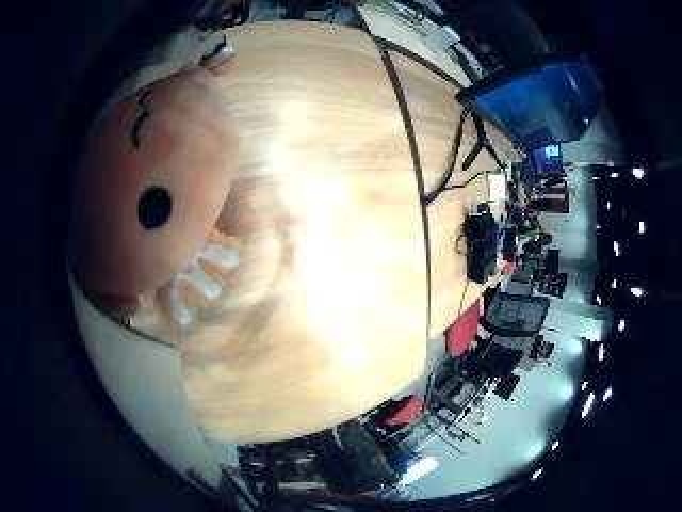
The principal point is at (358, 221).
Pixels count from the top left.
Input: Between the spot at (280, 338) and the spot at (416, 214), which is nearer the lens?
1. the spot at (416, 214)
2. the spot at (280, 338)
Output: 2
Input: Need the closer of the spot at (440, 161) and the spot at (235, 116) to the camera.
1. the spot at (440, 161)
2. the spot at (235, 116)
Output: 2
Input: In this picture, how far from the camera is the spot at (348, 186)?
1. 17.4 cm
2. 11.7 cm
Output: 1
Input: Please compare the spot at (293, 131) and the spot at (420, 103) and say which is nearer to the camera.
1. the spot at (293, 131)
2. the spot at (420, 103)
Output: 1
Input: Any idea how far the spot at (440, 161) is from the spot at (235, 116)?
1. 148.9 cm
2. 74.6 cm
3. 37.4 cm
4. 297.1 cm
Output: 3
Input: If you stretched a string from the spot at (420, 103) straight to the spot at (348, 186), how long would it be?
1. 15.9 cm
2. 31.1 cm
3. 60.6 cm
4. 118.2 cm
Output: 2
